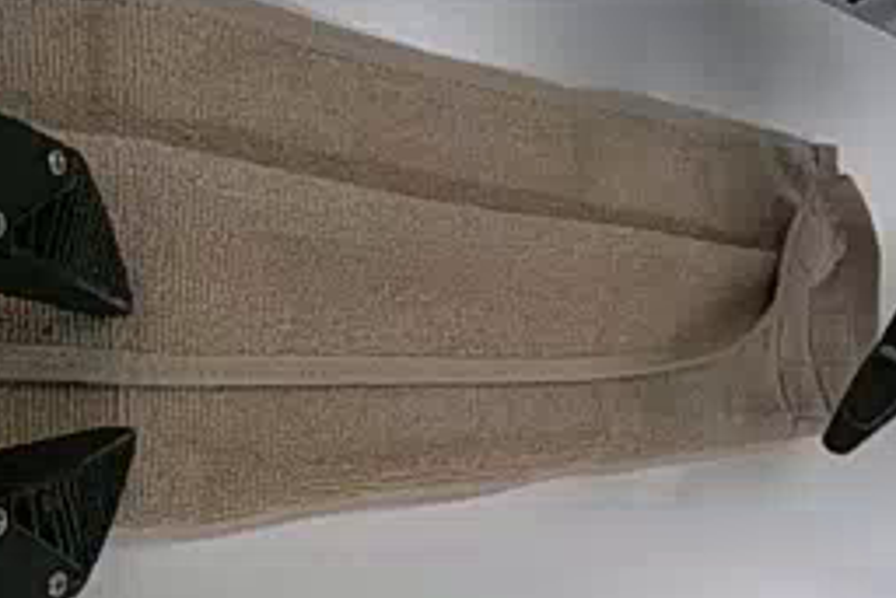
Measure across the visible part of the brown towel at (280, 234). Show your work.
True span ≈ 16.5 cm
Edges: (225, 531), (319, 25)
Span in pixels = sqrt((319 - 225)^2 + (531 - 25)^2) = 515 px
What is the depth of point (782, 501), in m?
0.427
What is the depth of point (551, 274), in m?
0.300
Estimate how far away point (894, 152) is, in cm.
49.7
